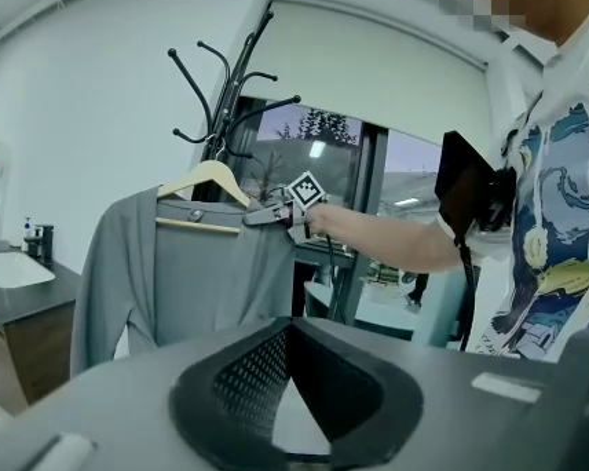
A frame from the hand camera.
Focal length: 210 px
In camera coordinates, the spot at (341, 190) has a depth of one hundred three centimetres.
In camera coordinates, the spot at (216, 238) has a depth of forty-six centimetres.
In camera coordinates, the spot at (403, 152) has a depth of one hundred two centimetres.
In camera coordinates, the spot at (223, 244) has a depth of forty-six centimetres.
